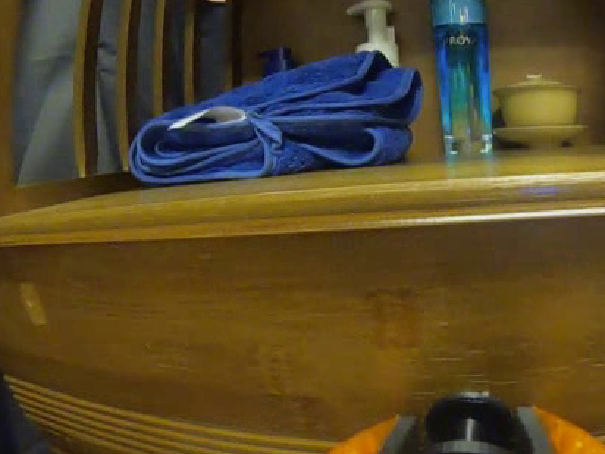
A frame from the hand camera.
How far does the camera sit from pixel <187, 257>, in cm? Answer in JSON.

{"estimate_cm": 17.8}

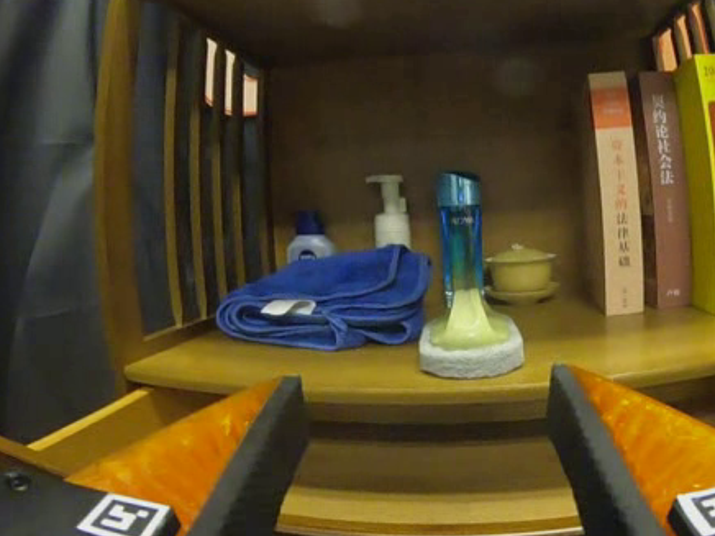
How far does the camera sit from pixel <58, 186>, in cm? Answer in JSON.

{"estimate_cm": 101.3}

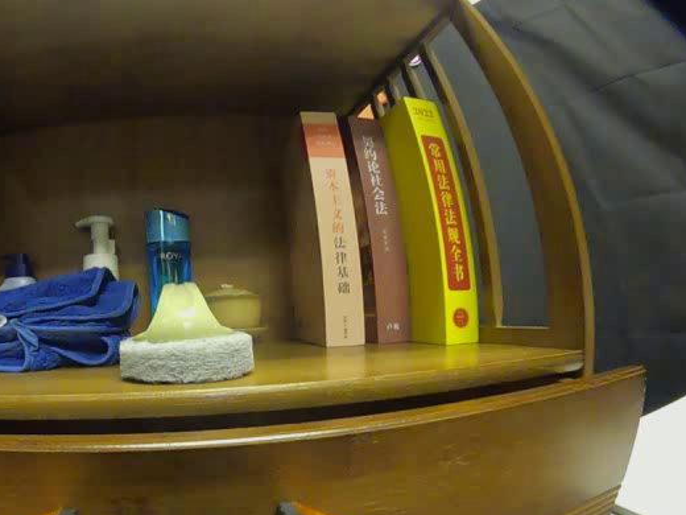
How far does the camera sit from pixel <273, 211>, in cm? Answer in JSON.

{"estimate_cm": 59.9}

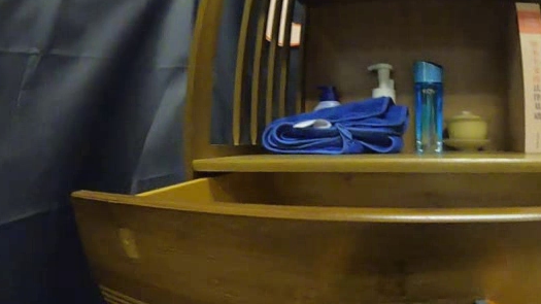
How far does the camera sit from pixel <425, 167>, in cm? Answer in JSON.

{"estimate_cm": 28.3}

